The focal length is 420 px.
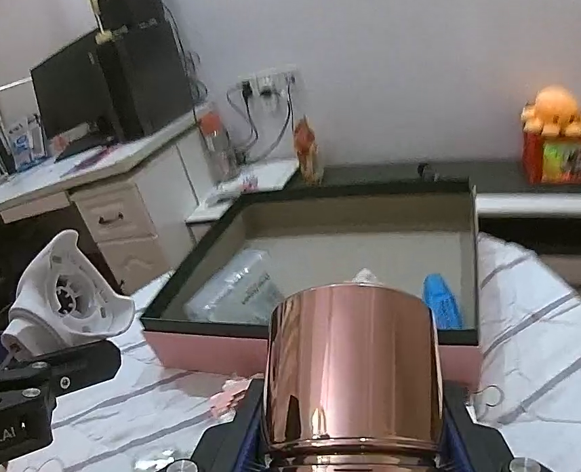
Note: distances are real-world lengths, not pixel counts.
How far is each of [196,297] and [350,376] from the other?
27.5 centimetres

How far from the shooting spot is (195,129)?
1.446 m

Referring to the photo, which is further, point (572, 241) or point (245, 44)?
point (245, 44)

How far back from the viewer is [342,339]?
0.308ft

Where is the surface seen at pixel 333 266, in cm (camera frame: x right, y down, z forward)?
(4.4, 3.2, 43.1)

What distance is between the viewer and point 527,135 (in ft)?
3.515

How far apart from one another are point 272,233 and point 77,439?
0.327 m

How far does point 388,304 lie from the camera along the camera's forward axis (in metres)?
0.098

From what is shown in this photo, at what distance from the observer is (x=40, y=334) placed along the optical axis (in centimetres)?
15.8

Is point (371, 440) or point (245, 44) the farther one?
point (245, 44)

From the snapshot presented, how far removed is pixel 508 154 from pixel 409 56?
47.1 centimetres

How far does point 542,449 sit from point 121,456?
1.030 ft

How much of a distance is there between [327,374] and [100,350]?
130 mm

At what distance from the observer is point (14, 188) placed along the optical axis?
156.0 cm

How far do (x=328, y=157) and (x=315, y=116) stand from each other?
0.160m

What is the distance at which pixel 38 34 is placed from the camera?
63.93 inches

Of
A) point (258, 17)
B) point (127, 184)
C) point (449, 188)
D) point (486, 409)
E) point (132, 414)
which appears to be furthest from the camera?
point (258, 17)

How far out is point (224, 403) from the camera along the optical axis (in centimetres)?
28.5

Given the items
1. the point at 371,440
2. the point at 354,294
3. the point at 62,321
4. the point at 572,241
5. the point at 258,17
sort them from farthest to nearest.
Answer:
the point at 258,17, the point at 572,241, the point at 62,321, the point at 354,294, the point at 371,440

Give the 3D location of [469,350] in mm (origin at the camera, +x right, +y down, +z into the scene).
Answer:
(114, 72, 242)

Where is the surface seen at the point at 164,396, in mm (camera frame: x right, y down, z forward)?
(-114, 136, 336)

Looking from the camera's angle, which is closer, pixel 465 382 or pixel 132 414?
pixel 465 382

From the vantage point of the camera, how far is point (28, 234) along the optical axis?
6.054 feet
